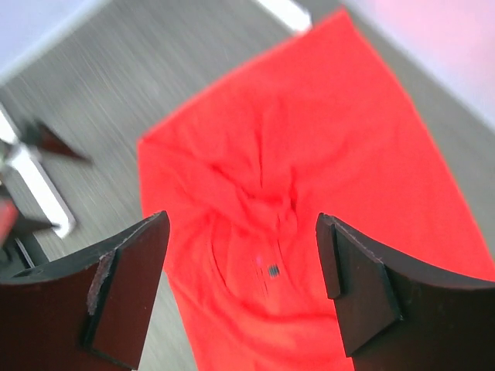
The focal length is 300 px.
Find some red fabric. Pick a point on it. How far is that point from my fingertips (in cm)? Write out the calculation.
Where the fingertips would meet: at (243, 221), depth ≈ 14.9 cm
Red fabric: at (310, 131), depth ≈ 49.8 cm
Ahead = object depth - fingertip depth = 49.8 - 14.9 = 34.9 cm
Right of the fingertips ≈ 10.4 cm
Down from the fingertips ≈ -10.7 cm
Straight-line distance = √(ahead² + right² + down²) = √(34.9² + 10.4² + (-10.7)²) = 38.0 cm
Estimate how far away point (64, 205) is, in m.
0.528
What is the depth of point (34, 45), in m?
0.624
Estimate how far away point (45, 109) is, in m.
0.583
